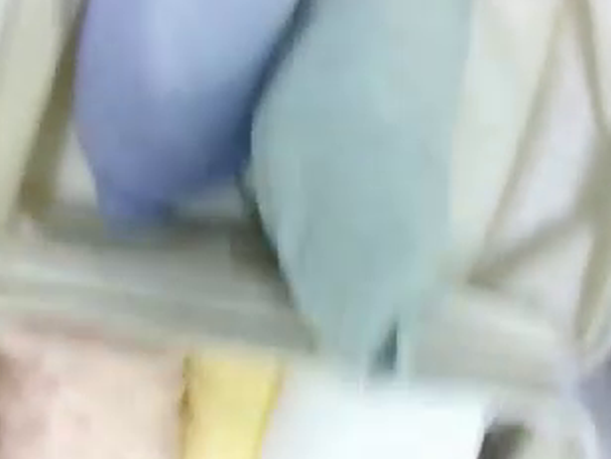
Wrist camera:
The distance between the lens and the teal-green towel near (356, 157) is 0.27 m.
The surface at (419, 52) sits 0.28 m from the camera.
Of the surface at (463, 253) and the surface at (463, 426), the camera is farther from the surface at (463, 253).
